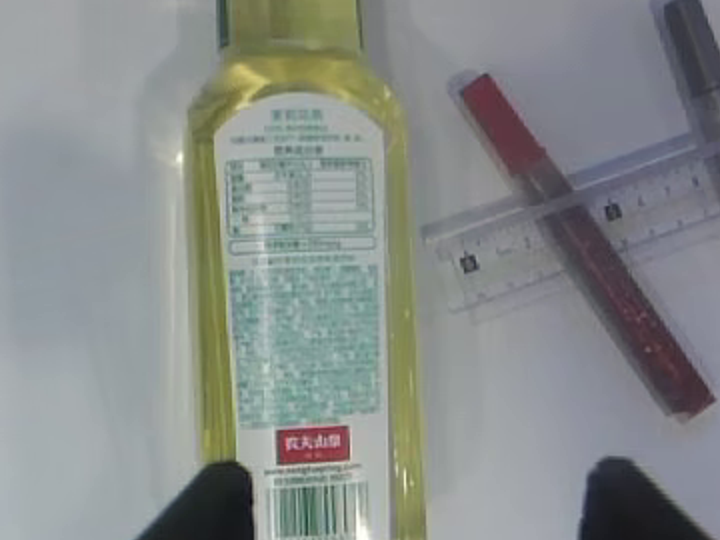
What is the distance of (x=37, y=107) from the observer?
1.011 ft

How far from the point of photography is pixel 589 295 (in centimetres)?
32.0

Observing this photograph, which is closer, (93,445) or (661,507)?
(661,507)

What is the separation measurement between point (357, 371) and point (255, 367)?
26 mm

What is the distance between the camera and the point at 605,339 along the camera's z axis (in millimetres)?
323

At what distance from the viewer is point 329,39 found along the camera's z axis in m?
0.273

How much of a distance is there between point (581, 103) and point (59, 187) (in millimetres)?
170

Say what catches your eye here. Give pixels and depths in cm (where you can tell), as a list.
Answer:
- bottle [305,243]: 25.1 cm
- clear ruler [671,195]

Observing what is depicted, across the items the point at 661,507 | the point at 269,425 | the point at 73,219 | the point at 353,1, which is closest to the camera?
the point at 661,507

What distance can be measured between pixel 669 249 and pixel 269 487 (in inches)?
6.31

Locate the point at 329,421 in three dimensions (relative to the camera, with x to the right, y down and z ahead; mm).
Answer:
(-8, 38, 249)

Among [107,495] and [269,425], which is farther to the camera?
[107,495]

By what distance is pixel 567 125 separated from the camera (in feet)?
1.069

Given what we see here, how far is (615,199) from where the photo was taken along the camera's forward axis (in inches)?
12.36

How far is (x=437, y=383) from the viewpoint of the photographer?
0.316 m

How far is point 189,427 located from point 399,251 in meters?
0.095

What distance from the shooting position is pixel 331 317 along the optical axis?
251mm

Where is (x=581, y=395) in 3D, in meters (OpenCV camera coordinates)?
(0.073, 0.041, 0.321)
